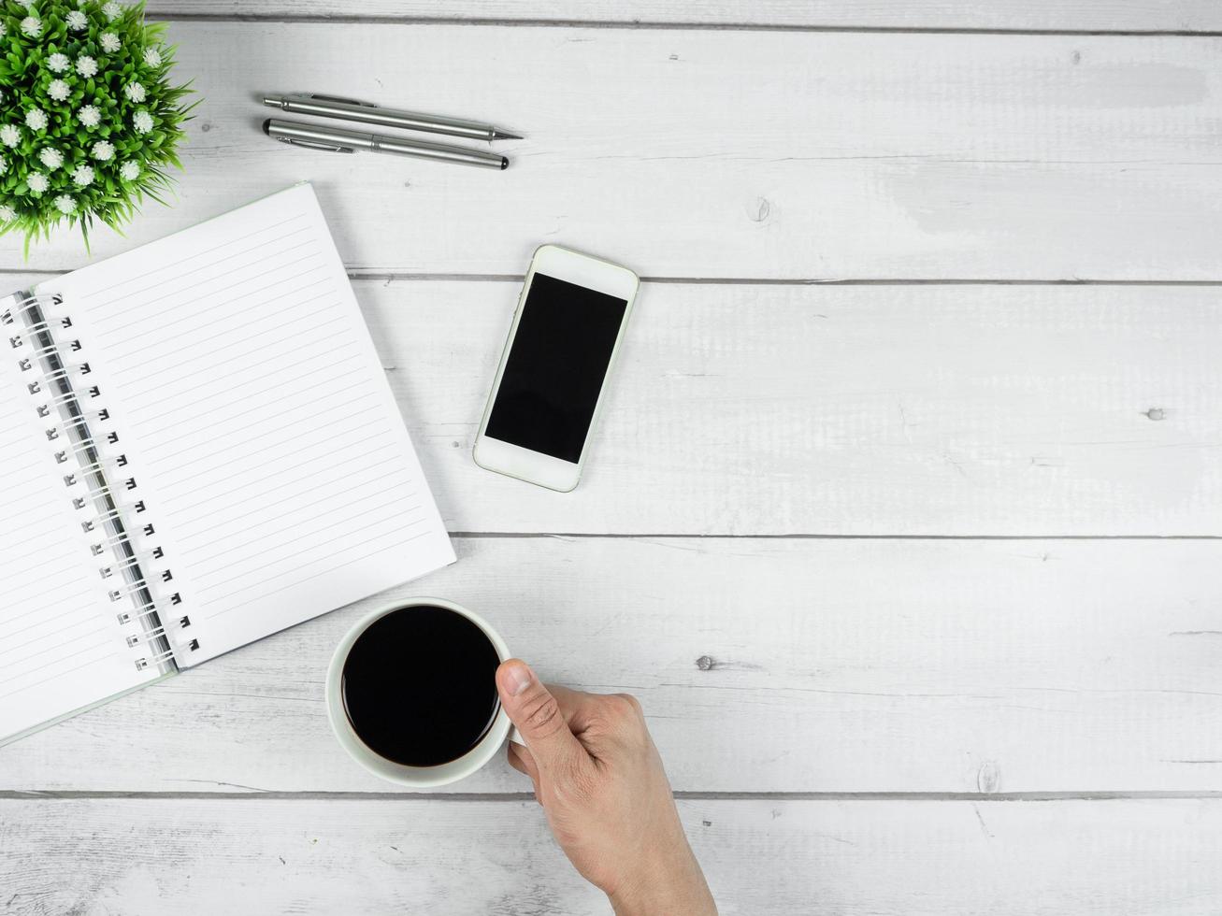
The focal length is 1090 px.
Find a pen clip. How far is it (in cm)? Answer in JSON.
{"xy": [315, 146], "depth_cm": 57.6}
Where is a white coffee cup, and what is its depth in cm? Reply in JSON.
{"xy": [402, 768], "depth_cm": 52.8}
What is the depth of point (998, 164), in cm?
60.0
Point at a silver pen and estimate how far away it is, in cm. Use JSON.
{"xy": [382, 116], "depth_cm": 57.5}
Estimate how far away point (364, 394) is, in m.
0.575
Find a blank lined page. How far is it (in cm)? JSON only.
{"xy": [257, 422], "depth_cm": 57.2}
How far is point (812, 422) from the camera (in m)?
0.595
